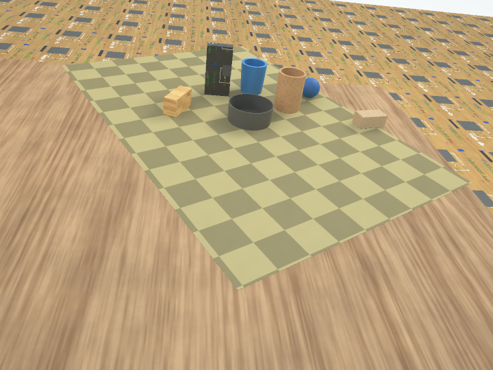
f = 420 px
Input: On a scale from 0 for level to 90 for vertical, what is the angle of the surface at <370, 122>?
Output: 90 deg.
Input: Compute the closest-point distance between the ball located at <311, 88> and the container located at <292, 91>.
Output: 35 millimetres.
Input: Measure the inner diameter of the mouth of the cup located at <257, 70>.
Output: 41 millimetres.
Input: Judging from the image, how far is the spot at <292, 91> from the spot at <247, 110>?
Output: 88 millimetres.
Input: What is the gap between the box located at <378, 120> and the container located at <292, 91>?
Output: 101 millimetres.
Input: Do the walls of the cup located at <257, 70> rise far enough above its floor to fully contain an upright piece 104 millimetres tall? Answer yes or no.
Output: No.
